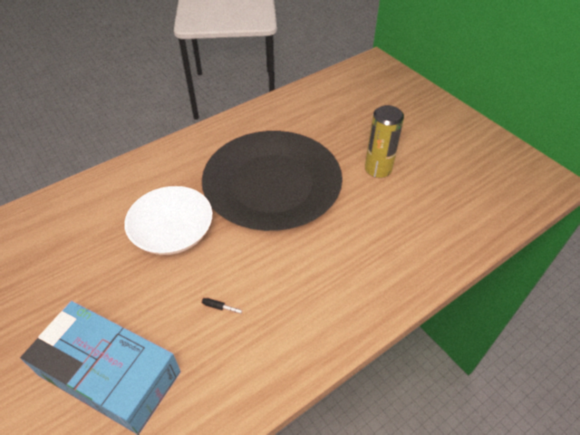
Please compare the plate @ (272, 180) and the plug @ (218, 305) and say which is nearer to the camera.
plug
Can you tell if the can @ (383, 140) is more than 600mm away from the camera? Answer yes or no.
Yes
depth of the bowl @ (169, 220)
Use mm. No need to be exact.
840
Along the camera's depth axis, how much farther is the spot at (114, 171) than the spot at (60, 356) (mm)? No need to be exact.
304
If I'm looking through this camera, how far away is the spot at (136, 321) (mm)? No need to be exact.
720
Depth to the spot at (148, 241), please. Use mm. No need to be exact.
805
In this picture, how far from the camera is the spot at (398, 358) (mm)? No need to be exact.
1593
